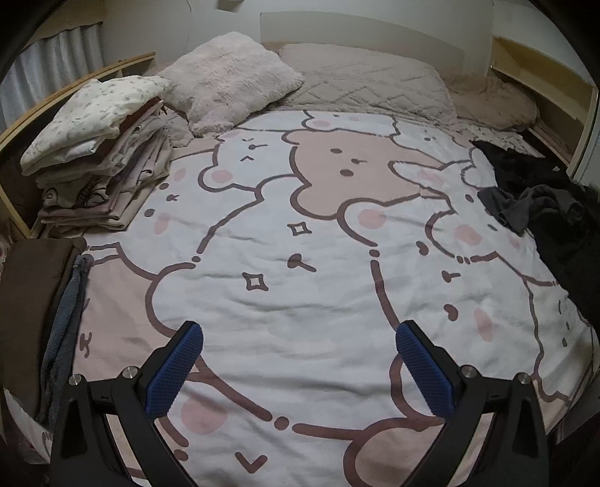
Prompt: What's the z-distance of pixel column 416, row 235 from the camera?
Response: I'd estimate 297 millimeters.

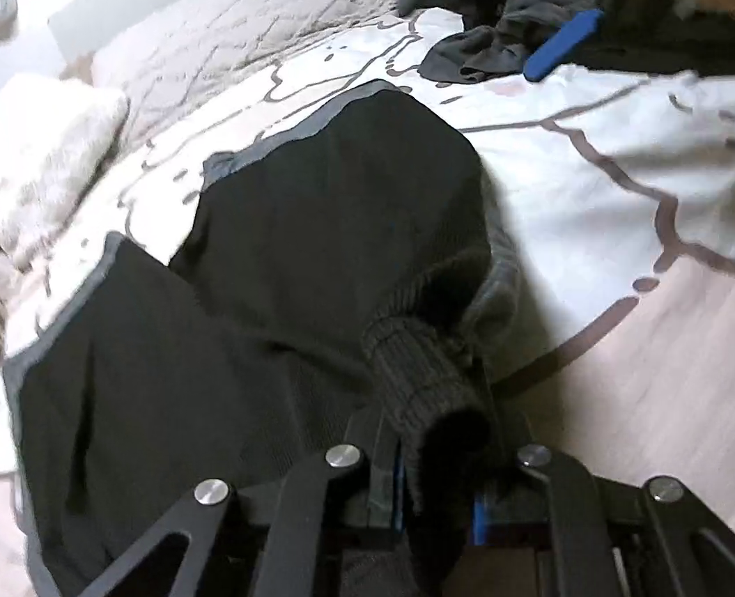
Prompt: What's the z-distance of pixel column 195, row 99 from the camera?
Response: I'd estimate 684 millimeters.

